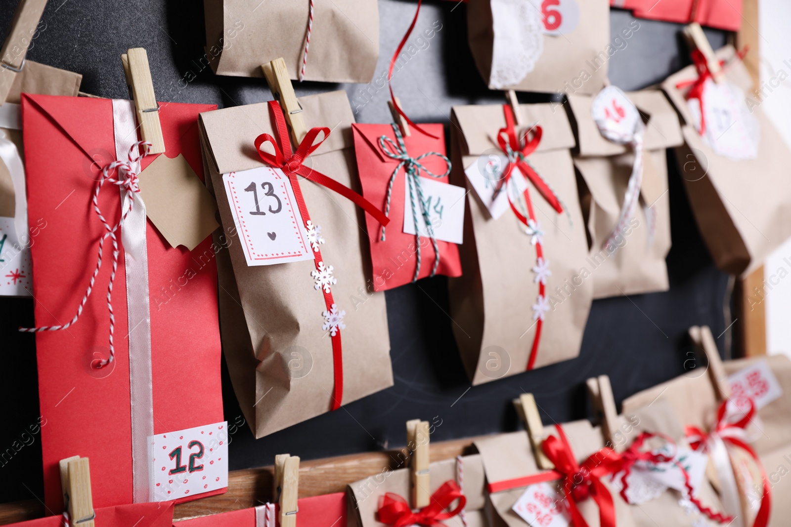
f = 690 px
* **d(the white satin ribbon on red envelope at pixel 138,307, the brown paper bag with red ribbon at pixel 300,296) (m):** 0.088
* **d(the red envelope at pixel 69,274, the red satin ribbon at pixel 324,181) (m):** 0.146
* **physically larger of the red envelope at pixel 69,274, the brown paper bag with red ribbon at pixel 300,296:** red envelope
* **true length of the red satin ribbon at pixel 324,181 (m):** 0.178
